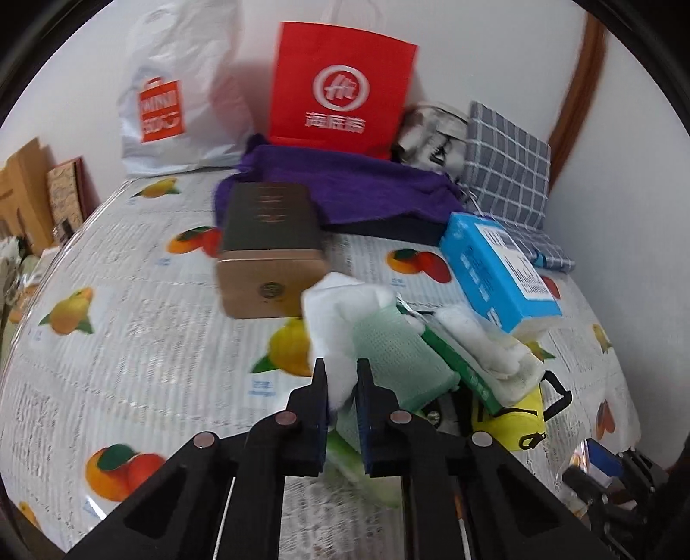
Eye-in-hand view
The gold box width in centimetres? 7.1 centimeters, roughly.
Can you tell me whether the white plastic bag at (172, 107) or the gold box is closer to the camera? The gold box is closer to the camera.
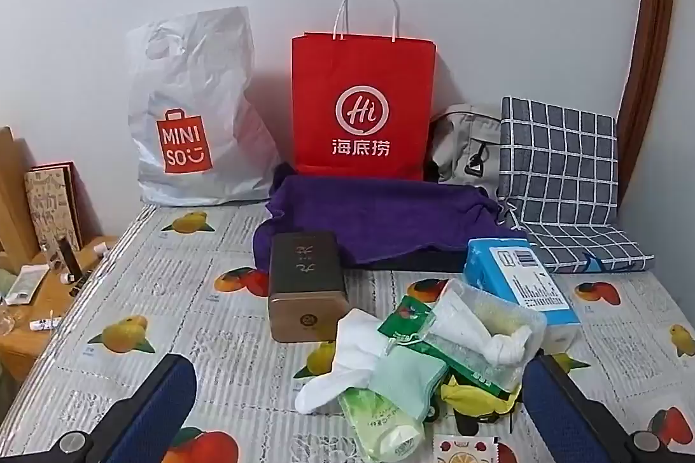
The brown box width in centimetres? 7.8 centimeters, roughly.
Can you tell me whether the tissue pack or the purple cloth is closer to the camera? The tissue pack is closer to the camera.
